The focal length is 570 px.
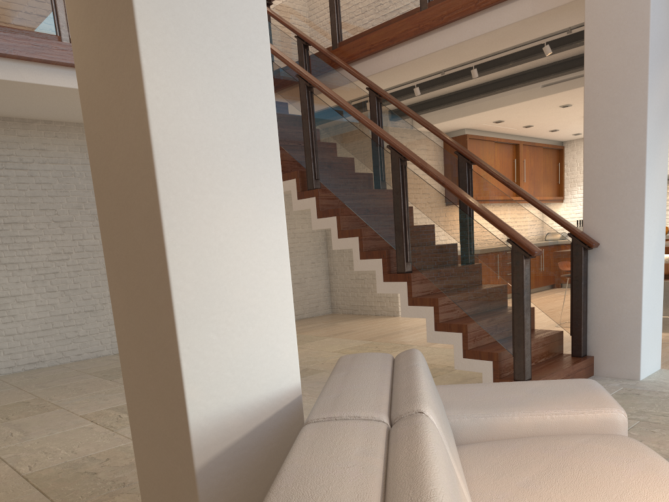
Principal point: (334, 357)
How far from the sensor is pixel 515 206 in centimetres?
472

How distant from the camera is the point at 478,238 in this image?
4017mm

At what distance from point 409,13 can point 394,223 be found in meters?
2.39

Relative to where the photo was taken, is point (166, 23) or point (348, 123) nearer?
point (166, 23)

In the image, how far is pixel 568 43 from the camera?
5.58 meters

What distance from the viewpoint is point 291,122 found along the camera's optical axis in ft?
17.0

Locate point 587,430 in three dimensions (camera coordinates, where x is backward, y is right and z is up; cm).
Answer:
(-221, 98, -28)

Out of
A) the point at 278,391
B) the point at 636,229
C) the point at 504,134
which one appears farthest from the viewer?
the point at 504,134

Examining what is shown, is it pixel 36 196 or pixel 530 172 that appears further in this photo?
pixel 530 172

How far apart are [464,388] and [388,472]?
145cm

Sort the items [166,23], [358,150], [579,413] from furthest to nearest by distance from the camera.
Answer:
[358,150]
[579,413]
[166,23]

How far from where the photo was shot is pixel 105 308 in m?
7.32

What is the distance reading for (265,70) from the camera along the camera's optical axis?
5.86 ft

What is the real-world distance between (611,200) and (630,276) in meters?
0.58

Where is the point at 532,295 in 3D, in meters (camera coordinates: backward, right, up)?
(-4.76, 1.65, 0.51)

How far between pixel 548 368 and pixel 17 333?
583cm

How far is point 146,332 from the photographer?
5.92 feet

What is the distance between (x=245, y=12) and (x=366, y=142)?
301 cm

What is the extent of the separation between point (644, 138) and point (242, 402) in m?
3.68

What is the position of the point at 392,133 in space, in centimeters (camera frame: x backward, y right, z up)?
(-549, 56, 216)

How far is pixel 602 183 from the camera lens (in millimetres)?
4248

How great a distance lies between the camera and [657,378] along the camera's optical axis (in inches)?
171
